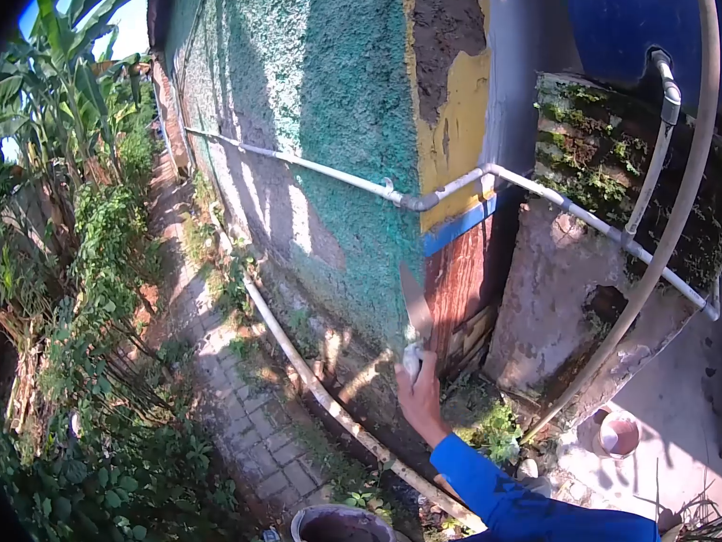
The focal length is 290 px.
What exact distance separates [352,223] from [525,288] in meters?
0.57

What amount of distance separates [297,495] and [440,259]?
1.34 metres

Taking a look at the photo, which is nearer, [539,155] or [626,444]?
[539,155]

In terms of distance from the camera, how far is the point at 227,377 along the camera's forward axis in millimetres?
1784

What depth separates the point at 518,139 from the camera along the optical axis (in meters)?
0.77

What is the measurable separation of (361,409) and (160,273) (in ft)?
8.79

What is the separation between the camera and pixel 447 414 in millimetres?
1060

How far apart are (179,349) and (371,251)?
6.431 ft

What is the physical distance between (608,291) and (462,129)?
0.56 m

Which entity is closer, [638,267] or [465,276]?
[638,267]

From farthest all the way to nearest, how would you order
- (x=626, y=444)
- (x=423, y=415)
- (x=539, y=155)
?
1. (x=626, y=444)
2. (x=539, y=155)
3. (x=423, y=415)

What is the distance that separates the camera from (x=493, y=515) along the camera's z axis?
0.30 metres

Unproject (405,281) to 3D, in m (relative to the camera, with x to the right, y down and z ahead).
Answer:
(0.074, 0.018, 0.487)

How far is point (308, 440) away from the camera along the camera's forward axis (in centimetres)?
138.3

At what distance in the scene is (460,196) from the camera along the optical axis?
68.8cm

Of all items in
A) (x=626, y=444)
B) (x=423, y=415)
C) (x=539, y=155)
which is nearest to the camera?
(x=423, y=415)

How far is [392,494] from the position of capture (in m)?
1.14

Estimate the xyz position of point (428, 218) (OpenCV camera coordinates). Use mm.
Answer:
(151, -119, 639)

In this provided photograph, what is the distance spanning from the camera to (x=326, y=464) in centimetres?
125.6

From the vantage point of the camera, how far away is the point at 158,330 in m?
2.19

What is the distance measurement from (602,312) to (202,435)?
201.3cm

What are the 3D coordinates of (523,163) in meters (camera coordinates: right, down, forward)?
(0.548, -0.371, 0.840)
